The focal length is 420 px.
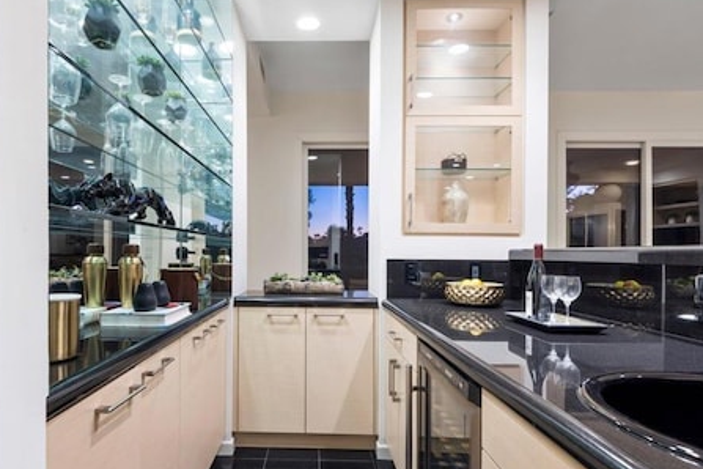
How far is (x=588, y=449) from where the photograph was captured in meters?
0.61

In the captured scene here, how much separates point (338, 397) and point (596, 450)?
195 centimetres

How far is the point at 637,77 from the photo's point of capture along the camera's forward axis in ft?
13.3

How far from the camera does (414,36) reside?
243 centimetres

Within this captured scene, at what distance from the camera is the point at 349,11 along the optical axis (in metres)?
2.51

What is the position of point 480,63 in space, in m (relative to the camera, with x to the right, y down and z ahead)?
(0.75, -1.02, 2.61)

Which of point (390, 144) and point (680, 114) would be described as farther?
point (680, 114)

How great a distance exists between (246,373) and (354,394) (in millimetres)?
640

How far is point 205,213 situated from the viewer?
2.34 metres

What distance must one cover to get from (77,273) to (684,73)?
193 inches

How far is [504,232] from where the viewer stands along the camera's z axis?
2460mm

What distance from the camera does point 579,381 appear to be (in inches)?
34.9

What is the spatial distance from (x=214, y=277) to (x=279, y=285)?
44 cm

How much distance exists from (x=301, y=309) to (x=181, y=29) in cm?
158

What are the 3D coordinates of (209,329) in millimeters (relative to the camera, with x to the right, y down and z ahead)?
(-660, 440, 1844)

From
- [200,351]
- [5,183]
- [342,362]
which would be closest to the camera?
[5,183]

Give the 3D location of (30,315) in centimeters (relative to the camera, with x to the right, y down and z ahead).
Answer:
(-55, 14, 65)

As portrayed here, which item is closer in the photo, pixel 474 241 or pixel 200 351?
pixel 200 351

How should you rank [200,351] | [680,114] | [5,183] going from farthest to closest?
[680,114] → [200,351] → [5,183]

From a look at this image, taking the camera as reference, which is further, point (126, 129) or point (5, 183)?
point (126, 129)

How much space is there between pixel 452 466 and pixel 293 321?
130cm

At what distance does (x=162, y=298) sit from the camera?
145 centimetres

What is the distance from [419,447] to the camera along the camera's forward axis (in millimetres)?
1589
